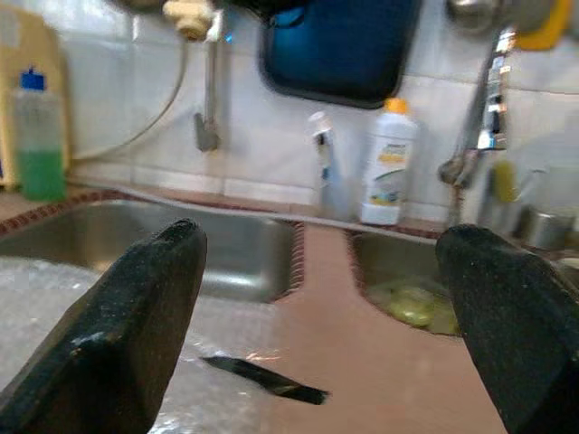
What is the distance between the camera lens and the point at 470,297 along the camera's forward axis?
8.6 cm

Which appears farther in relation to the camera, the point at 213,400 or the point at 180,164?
the point at 180,164

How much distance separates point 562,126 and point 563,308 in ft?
2.557

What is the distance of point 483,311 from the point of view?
0.081 metres

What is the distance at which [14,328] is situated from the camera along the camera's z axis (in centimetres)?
26.6

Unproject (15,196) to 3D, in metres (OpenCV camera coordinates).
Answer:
(-0.444, -0.023, 0.583)

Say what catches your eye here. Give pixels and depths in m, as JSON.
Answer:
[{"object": "small black strip", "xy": [263, 381], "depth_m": 0.259}]

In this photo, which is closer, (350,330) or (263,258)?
(350,330)

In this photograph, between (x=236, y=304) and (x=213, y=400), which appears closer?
(x=213, y=400)

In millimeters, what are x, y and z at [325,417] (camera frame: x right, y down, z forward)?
(24, 140, 245)

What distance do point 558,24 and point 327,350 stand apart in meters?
0.669

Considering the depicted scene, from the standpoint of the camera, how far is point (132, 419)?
0.063 m

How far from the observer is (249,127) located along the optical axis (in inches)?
27.82

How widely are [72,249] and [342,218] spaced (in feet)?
1.536

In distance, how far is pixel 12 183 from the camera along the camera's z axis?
582 millimetres

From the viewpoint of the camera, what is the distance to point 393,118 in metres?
0.623

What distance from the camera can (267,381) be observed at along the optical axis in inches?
10.25

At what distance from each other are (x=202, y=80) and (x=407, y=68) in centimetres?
38.2
